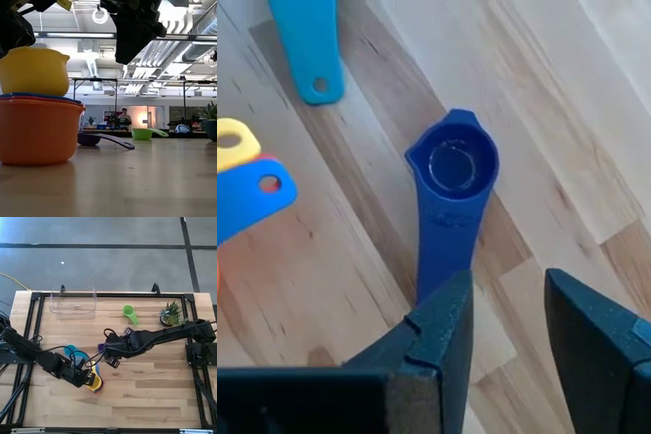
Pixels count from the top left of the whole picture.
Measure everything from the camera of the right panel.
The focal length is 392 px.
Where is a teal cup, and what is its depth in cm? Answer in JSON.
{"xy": [312, 42], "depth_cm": 24.8}
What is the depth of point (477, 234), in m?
0.266
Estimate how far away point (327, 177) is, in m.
0.256
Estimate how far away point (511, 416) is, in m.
0.256
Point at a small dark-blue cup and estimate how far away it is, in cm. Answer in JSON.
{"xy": [451, 169], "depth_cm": 26.1}
